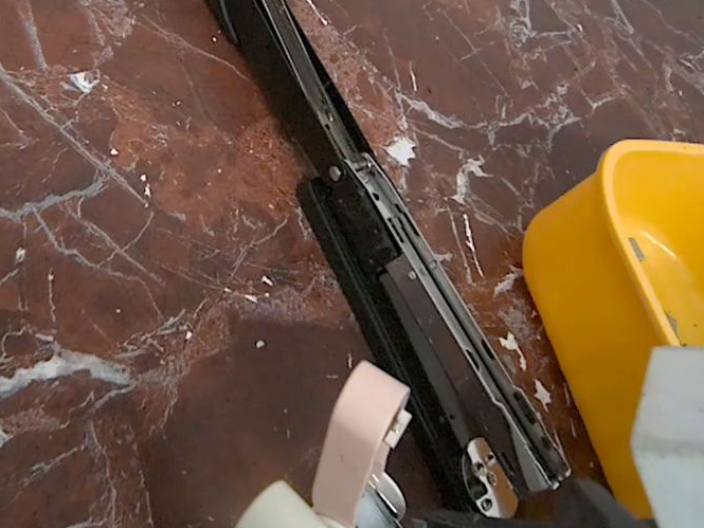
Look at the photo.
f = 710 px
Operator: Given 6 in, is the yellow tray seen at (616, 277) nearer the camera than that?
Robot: no
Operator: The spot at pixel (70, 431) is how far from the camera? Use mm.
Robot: roughly 231 mm
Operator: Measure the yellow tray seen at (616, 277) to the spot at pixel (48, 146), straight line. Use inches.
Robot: roughly 9.8 in
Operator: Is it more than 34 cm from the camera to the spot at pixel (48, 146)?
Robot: no
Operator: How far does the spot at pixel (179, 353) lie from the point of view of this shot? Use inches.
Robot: roughly 10.4 in
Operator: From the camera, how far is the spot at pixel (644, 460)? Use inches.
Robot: roughly 6.6 in
